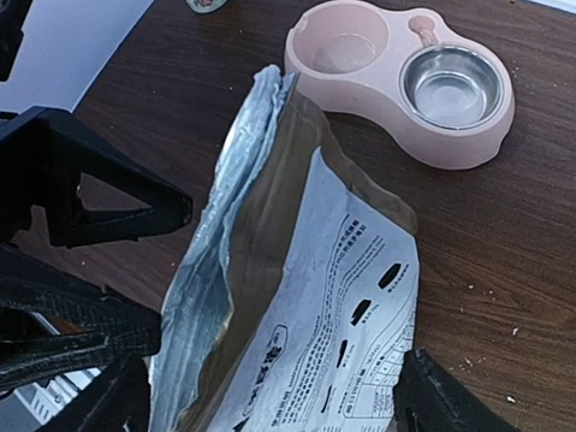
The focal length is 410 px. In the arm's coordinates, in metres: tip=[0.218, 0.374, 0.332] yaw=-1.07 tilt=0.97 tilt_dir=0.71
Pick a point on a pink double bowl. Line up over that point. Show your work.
Pink double bowl: at (396, 69)
Where the gripper would land: (365, 368)
Error right in the picture ≈ 0.074 m
Error up in the picture ≈ 0.307 m
Picture right, in the arm's axes = (cos(yaw), sin(yaw)) = (cos(-1.07), sin(-1.07)) = (0.480, -0.877)
Picture up, in the arm's axes = (-sin(yaw), cos(yaw)) = (0.877, 0.480)
Move = error right · picture right + error up · picture up = 0.074 · (0.480, -0.877) + 0.307 · (0.877, 0.480) = (0.305, 0.082) m
New position = tip + move = (0.218, 0.374) + (0.305, 0.082) = (0.523, 0.456) m
Length of the move = √(0.305² + 0.082²) = 0.316 m
Lined up before the move (within 0.02 m)? 0.316 ≥ 0.02, so no
